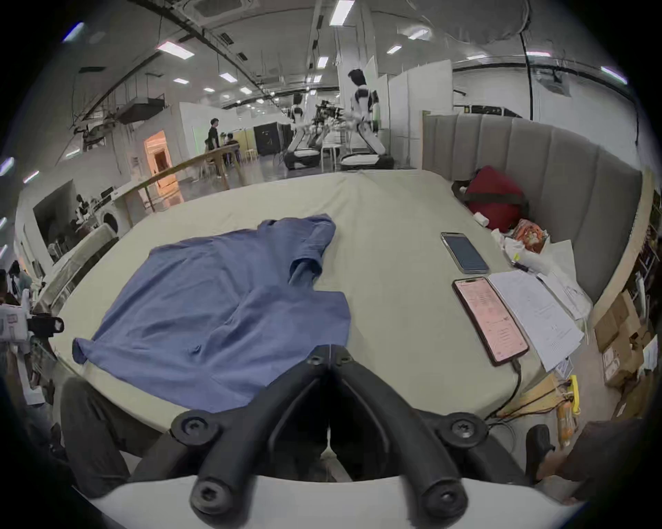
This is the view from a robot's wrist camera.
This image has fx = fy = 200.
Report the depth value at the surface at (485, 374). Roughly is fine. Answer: 17 centimeters.
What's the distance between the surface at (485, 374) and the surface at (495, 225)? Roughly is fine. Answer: 44 centimeters.
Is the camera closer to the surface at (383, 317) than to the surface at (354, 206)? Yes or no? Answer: Yes.
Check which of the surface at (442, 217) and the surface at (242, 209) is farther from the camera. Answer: The surface at (242, 209).
